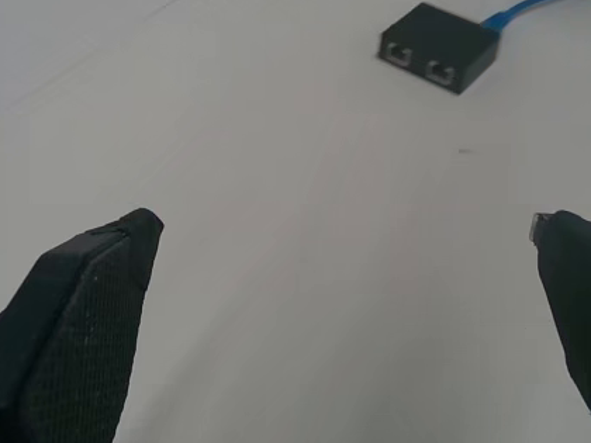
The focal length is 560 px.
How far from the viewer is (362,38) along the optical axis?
1.073 feet

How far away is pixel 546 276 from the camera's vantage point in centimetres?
9.6

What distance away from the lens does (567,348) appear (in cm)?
8.9

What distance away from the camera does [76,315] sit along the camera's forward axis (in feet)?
0.225

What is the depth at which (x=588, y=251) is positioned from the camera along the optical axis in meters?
0.080

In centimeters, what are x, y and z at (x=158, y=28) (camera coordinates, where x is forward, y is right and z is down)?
(34.3, -8.6, -12.2)

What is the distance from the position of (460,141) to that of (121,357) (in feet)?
0.736

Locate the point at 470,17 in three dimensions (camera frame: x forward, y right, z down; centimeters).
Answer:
(33.5, 10.9, -12.7)

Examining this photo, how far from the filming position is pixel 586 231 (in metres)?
0.083

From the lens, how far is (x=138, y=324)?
0.092 metres

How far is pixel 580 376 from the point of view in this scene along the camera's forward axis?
3.33 inches

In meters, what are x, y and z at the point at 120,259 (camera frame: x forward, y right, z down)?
(0.082, -0.026, 0.006)

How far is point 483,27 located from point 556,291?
0.257 meters

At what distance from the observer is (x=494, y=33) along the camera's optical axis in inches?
11.95
